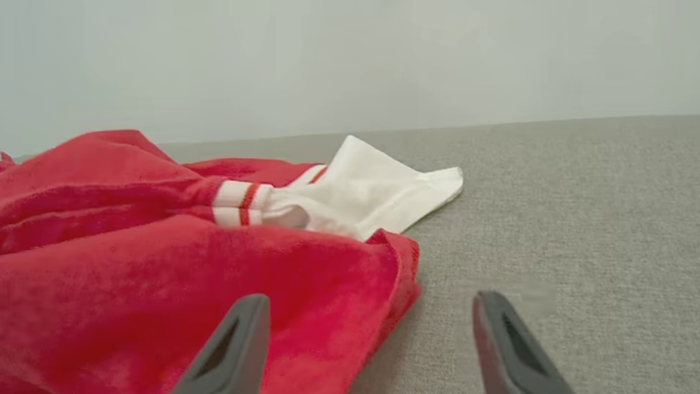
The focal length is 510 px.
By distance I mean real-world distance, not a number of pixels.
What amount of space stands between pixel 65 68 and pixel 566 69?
63.0 centimetres

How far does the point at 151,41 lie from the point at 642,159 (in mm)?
585

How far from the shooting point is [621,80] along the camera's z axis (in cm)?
53.1

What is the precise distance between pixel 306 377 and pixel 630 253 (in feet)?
0.507

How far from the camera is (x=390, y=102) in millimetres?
620

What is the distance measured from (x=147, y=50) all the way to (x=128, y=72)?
0.046m

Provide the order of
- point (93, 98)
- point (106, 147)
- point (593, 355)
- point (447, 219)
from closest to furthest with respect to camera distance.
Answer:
point (593, 355), point (106, 147), point (447, 219), point (93, 98)

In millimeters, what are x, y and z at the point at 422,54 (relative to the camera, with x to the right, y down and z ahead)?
(80, -151, 585)

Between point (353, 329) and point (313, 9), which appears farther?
point (313, 9)

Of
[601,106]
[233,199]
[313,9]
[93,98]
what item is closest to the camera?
[233,199]

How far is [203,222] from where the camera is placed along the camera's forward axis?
200 millimetres

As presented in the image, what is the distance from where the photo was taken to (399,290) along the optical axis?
7.81 inches

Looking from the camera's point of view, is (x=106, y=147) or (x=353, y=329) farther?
(x=106, y=147)

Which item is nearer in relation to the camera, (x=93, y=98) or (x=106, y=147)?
(x=106, y=147)

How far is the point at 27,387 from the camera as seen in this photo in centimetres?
19.4

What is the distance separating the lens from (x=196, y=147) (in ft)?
1.565

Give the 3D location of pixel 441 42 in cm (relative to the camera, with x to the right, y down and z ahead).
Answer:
(9.8, -16.1, 57.3)

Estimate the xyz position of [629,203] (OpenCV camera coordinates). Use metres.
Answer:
(0.144, 0.003, 0.256)

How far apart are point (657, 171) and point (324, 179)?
0.187 m

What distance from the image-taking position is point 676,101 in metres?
0.521

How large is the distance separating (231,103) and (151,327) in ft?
1.723

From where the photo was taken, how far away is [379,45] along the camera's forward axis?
596 mm

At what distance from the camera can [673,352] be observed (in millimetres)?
170
